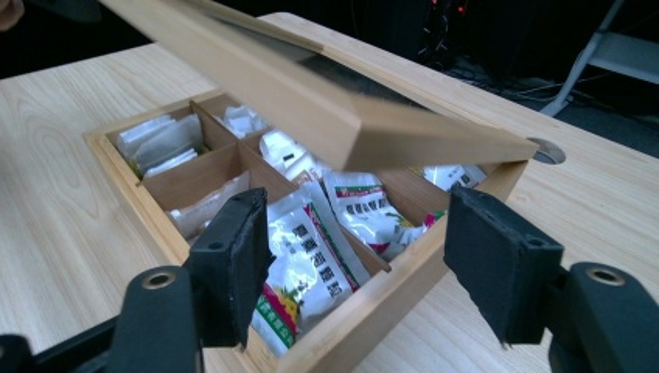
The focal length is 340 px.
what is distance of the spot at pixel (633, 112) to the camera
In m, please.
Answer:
~1.735 m
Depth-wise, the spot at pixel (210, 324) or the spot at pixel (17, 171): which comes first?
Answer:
The spot at pixel (210, 324)
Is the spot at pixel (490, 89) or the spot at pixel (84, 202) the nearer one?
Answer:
The spot at pixel (84, 202)
